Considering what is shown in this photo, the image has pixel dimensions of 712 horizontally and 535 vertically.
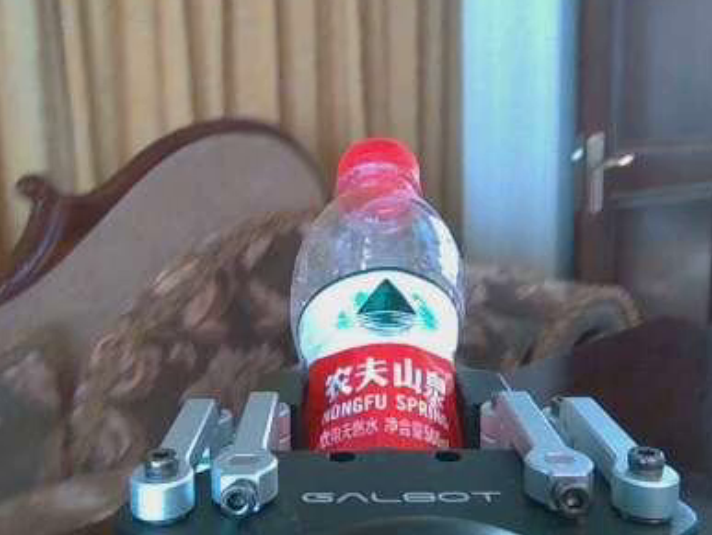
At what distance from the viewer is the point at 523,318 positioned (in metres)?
1.44

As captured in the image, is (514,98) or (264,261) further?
(514,98)

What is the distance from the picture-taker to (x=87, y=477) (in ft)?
4.64

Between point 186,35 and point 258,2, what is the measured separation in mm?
310

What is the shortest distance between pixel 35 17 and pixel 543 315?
1.59 m

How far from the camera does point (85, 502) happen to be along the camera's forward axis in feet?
4.35

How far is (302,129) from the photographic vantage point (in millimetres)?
2654

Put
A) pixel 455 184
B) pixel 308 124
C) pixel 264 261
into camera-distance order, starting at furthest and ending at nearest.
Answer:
pixel 455 184 > pixel 308 124 > pixel 264 261

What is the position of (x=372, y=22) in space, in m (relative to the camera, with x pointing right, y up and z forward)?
(0.066, 0.968, 2.808)

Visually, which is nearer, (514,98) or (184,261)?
(184,261)

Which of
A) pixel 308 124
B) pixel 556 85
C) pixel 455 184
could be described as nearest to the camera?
pixel 556 85

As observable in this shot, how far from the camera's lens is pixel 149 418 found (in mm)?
1478

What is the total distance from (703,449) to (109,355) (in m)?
1.15

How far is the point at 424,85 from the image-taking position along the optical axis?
2.99 m

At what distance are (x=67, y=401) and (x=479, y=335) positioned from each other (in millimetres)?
847

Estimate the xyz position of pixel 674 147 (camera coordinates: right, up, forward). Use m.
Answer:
(1.045, 0.394, 2.371)

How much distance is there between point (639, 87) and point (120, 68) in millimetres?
1643

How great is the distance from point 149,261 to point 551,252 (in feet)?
4.34

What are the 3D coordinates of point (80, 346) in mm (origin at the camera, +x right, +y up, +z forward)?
(-593, -169, 1555)

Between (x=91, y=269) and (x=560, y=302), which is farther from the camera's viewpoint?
(x=91, y=269)

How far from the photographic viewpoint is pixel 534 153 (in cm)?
237.9

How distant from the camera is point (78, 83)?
83.17 inches

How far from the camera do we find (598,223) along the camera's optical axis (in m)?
2.26
